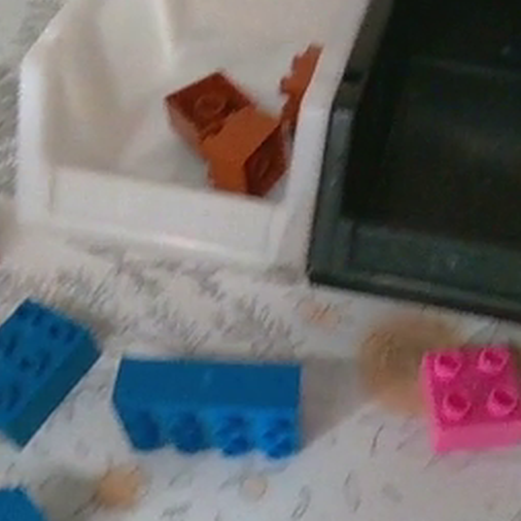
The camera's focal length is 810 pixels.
> Suppose the long blue brick at (213, 404) gets packed so it sits right over the pink square brick at (474, 394). In the photo, does the long blue brick at (213, 404) move left or right?
1) left 2) right
2)
> The pink square brick at (474, 394) would vanish from the frame earliest under a pan in which direction, right or left?
1) left 2) right
1)
